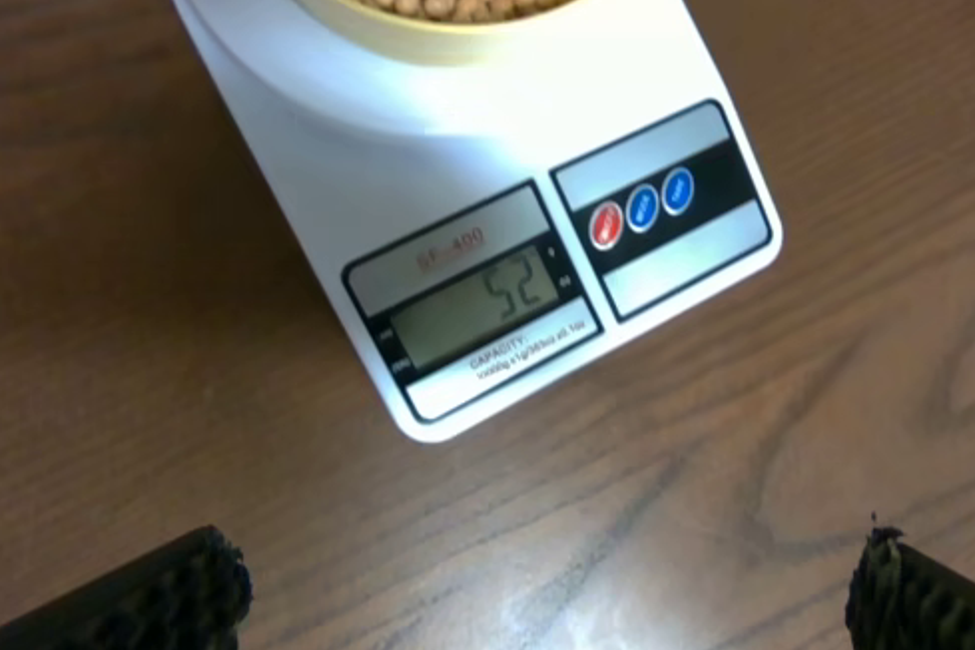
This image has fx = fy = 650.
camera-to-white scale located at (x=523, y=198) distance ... 8.2 in
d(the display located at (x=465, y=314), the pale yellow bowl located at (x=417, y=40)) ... 3.2 in
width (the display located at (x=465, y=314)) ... 0.8 in
